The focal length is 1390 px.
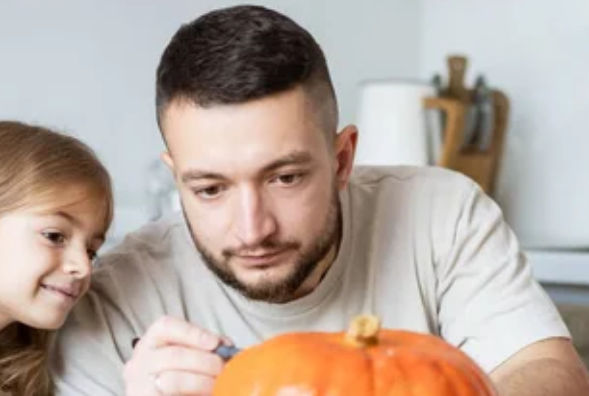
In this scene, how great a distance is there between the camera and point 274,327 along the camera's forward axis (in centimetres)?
179

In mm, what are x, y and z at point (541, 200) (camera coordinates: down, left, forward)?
(8, -669, 3746)

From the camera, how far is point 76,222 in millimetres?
1775

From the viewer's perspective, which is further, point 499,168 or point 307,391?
point 499,168

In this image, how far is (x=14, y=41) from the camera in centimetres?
306

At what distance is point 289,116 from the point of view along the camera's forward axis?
5.19ft

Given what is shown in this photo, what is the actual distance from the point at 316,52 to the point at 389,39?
7.45 ft

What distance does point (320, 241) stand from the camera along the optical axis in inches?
66.0

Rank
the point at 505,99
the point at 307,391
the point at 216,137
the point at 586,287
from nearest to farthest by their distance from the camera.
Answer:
the point at 307,391
the point at 216,137
the point at 586,287
the point at 505,99

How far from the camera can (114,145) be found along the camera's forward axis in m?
3.23

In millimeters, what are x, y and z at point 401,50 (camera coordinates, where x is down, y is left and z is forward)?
(-417, -303, 3955)

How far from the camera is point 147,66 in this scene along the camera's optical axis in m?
3.32

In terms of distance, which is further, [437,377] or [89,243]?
[89,243]

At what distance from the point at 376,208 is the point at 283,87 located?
35 centimetres

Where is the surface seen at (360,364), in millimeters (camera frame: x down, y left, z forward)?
(133, -53, 1106)

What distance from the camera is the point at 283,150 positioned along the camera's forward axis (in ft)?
5.14

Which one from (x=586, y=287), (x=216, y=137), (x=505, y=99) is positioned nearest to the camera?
(x=216, y=137)

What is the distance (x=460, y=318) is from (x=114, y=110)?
162cm

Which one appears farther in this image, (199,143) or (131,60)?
(131,60)

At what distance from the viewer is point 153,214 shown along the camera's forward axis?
10.5 ft

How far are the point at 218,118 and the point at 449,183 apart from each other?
471mm

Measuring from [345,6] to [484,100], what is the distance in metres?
0.46

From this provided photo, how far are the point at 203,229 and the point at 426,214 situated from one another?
39 centimetres
